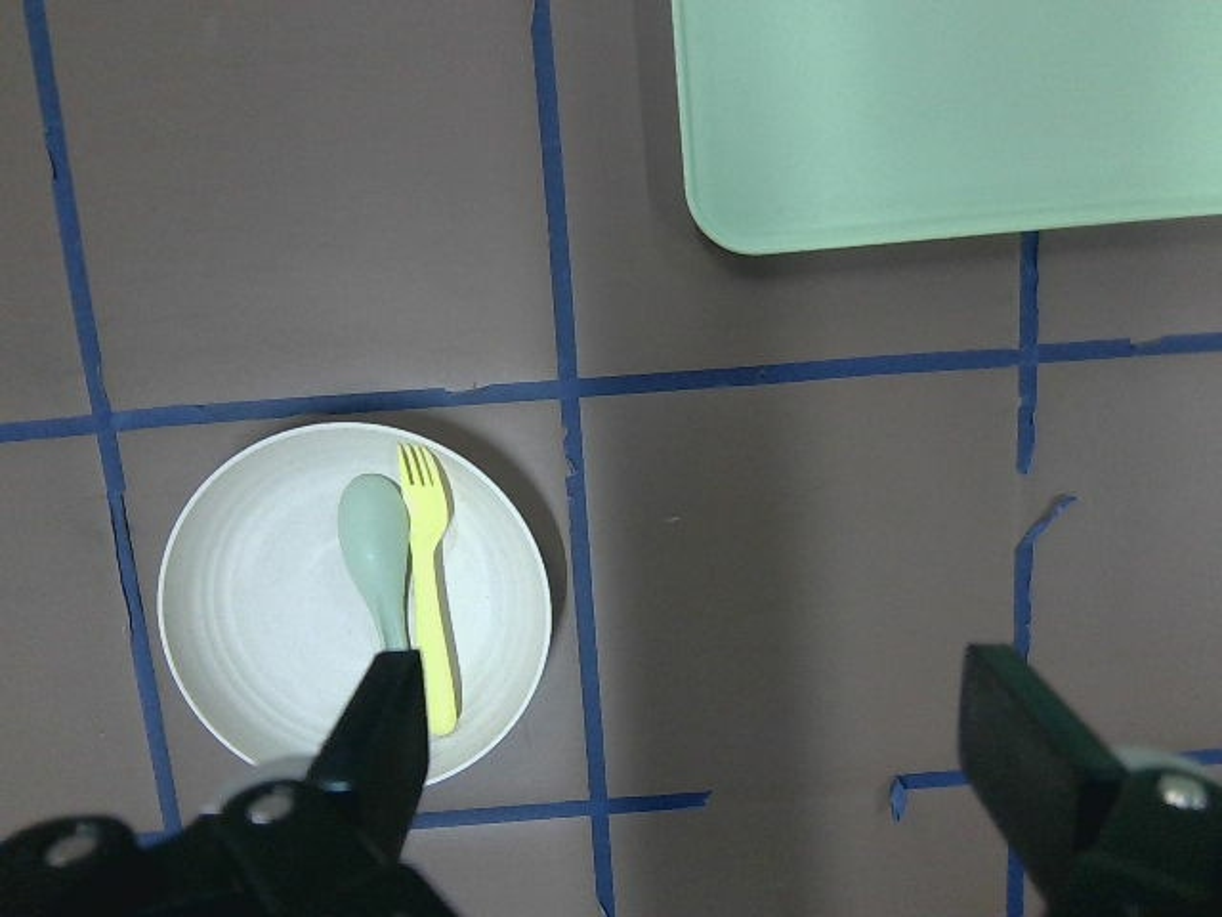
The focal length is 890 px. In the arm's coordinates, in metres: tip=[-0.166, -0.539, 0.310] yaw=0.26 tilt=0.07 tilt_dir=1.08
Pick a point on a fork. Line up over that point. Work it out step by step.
Fork: at (422, 482)
Where the gripper would land: (633, 437)
Gap right in the picture: about -0.108 m
Gap up in the picture: about -0.019 m
Picture right, in the arm's axes = (cos(yaw), sin(yaw)) = (cos(0.26), sin(0.26)) = (0.966, 0.257)
Picture up, in the arm's axes = (-sin(yaw), cos(yaw)) = (-0.257, 0.966)
Move = gap right * picture right + gap up * picture up = -0.108 * (0.966, 0.257) + (-0.019) * (-0.257, 0.966) = (-0.099, -0.046) m
Goal = tip + move = (-0.166, -0.539) + (-0.099, -0.046) = (-0.265, -0.585) m
Length of the move = sqrt((-0.099)^2 + (-0.046)^2) = 0.109 m
Lined up already (within 0.02 m)? 0.109 >= 0.02, so no
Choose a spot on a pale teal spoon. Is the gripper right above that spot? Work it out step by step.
Pale teal spoon: at (371, 501)
Where the gripper would land: (633, 437)
Gap right in the picture: about -0.135 m
Gap up in the picture: about -0.029 m
Picture right, in the arm's axes = (cos(yaw), sin(yaw)) = (cos(0.26), sin(0.26)) = (0.966, 0.257)
Picture up, in the arm's axes = (-sin(yaw), cos(yaw)) = (-0.257, 0.966)
Move = gap right * picture right + gap up * picture up = -0.135 * (0.966, 0.257) + (-0.029) * (-0.257, 0.966) = (-0.123, -0.063) m
Goal = tip + move = (-0.166, -0.539) + (-0.123, -0.063) = (-0.289, -0.602) m
Length of the move = sqrt((-0.123)^2 + (-0.063)^2) = 0.138 m
Lined up (within 0.02 m)? 0.138 >= 0.02, so no
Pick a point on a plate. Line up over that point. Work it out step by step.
Plate: at (270, 635)
Where the gripper would land: (633, 437)
Gap right in the picture: about -0.196 m
Gap up in the picture: about -0.103 m
Picture right, in the arm's axes = (cos(yaw), sin(yaw)) = (cos(0.26), sin(0.26)) = (0.966, 0.257)
Picture up, in the arm's axes = (-sin(yaw), cos(yaw)) = (-0.257, 0.966)
Move = gap right * picture right + gap up * picture up = -0.196 * (0.966, 0.257) + (-0.103) * (-0.257, 0.966) = (-0.163, -0.150) m
Goal = tip + move = (-0.166, -0.539) + (-0.163, -0.150) = (-0.329, -0.689) m
Length of the move = sqrt((-0.163)^2 + (-0.150)^2) = 0.222 m
Lined up already (within 0.02 m)? 0.222 >= 0.02, so no
